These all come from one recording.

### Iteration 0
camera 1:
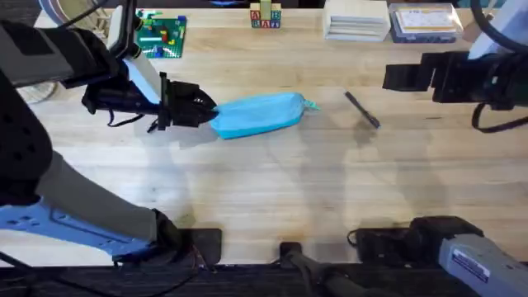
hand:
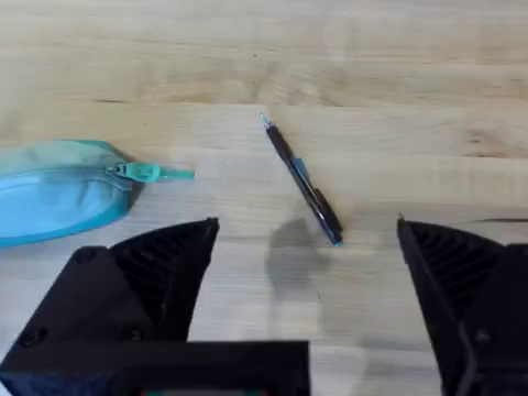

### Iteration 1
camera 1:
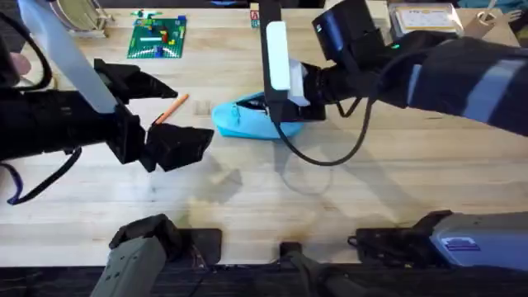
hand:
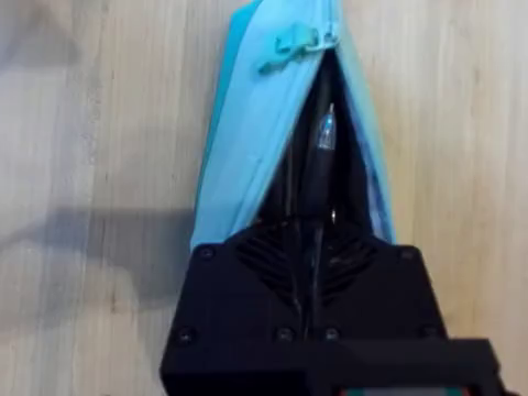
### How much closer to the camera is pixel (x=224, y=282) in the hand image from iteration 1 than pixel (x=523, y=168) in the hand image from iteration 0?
0.201 m

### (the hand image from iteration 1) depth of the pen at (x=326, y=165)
Roughly 0.194 m

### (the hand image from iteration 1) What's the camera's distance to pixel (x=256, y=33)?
Roughly 0.229 m

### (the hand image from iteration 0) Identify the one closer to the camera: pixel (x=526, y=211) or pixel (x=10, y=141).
Pixel (x=526, y=211)

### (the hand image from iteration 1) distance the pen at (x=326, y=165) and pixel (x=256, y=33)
Roughly 0.092 m

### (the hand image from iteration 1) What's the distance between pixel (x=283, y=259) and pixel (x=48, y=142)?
Roughly 0.169 m

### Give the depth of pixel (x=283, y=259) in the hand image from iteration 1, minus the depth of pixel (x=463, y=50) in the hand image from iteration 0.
-0.208 m

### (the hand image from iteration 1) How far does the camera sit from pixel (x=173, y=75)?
Roughly 0.264 m

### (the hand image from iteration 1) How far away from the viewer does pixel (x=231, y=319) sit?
Roughly 0.132 m

